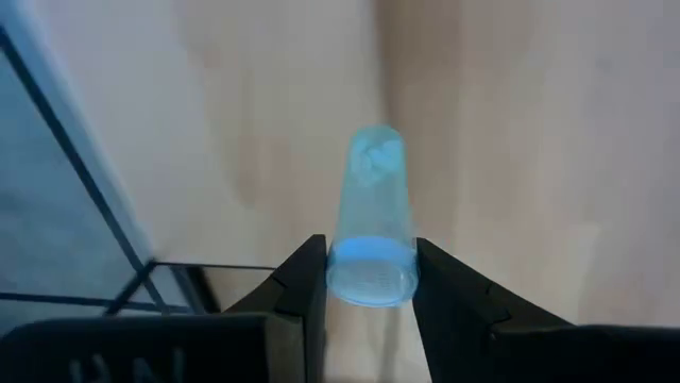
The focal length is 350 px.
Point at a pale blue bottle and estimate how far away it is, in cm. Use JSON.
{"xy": [372, 272], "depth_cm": 8.5}
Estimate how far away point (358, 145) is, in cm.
12.2
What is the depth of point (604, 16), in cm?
17.2
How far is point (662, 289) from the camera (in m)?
0.244
